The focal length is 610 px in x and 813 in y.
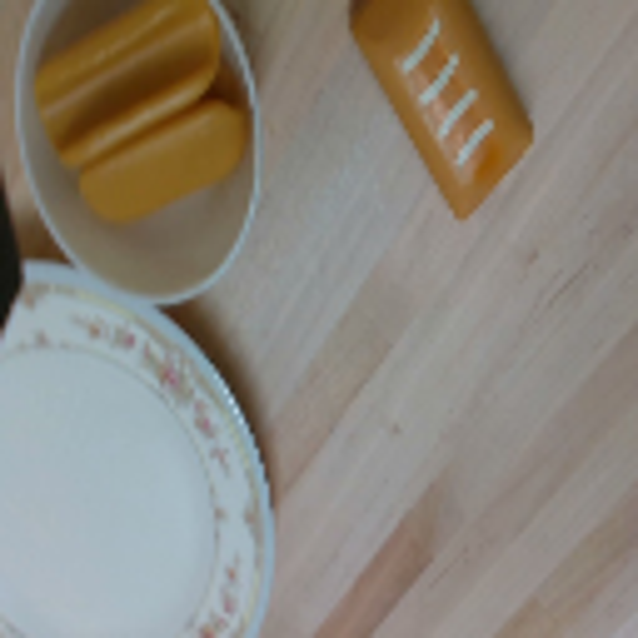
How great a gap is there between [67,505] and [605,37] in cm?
38.5

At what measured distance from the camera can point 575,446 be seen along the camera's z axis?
392 mm

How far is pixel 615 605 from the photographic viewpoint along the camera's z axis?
437mm

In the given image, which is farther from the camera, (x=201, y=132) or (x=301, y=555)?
(x=301, y=555)

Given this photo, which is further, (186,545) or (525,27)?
(186,545)

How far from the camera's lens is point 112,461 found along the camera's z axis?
40.4cm

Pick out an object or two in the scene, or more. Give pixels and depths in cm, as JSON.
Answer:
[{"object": "slices", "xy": [137, 112], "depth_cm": 29.3}, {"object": "bread", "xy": [441, 97], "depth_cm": 29.6}]

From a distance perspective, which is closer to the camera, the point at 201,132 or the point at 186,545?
the point at 201,132

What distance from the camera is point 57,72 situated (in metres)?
0.295

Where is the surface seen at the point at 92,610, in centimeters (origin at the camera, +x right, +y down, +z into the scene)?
(-16.4, 15.9, 44.9)

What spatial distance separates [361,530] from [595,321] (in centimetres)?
18.1

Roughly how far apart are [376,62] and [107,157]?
136mm

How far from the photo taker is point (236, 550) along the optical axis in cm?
41.6

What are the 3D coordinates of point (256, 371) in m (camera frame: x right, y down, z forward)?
(-0.039, 0.025, 0.380)

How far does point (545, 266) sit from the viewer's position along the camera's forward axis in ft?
1.153

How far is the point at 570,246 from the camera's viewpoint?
1.140 feet

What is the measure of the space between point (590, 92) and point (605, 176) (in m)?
0.037

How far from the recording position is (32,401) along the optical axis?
390 mm
